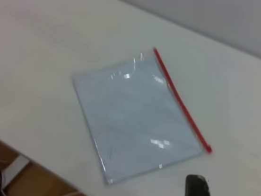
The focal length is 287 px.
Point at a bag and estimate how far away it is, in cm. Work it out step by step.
Position in the image: (138, 113)
Edges: (89, 131), (181, 100)
Size in pixels = √((181 - 89)² + (131 - 100)²) = 97 px
Real size ≈ 22.7 cm
Distance from the camera = focal length × real size / size in pixels = 287 × 22.7 / 97 = 67.2 cm
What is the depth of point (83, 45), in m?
0.780
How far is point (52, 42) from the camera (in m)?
0.779
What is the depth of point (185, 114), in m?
0.667
